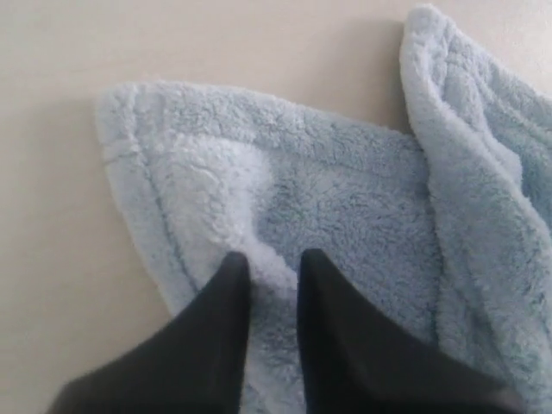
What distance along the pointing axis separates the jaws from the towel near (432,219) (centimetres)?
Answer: 4.7 cm.
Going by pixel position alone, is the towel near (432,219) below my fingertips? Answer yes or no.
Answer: No.
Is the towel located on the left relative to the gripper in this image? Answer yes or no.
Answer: No.
